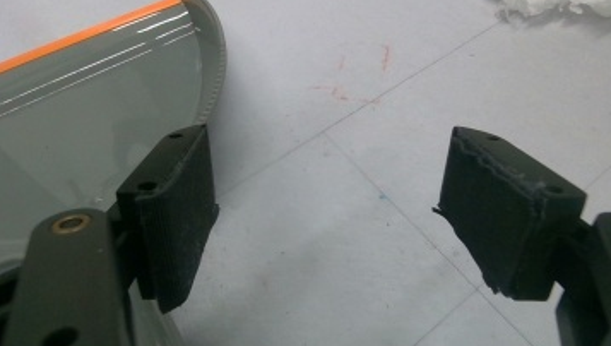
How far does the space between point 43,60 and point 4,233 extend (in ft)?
0.334

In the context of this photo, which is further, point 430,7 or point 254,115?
point 430,7

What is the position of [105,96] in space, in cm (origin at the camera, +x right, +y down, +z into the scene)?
(-10.4, -4.0, 19.4)

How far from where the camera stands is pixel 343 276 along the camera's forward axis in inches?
5.55

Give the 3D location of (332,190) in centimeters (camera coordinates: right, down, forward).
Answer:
(1.2, 0.8, 16.1)

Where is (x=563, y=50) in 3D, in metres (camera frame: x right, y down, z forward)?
(0.137, -0.065, 0.198)

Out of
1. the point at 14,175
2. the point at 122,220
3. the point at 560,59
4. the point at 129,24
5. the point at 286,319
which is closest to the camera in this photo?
the point at 122,220

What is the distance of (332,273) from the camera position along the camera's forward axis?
0.465 feet

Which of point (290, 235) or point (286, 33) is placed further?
point (286, 33)

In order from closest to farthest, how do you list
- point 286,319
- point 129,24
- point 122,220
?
point 122,220, point 286,319, point 129,24

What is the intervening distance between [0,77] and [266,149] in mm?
152

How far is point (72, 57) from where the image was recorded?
8.14 inches

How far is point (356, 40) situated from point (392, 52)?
22 mm

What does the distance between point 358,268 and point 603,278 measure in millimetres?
88

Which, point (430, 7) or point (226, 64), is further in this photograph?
point (430, 7)

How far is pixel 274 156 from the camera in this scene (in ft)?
0.563

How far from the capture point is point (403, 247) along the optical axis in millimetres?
146

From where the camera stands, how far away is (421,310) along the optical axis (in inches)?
5.24

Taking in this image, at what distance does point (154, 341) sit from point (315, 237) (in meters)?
0.068

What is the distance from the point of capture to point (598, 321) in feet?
0.201

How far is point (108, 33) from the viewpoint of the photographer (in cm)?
21.5

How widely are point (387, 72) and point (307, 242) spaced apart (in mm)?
103

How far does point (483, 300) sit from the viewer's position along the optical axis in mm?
134
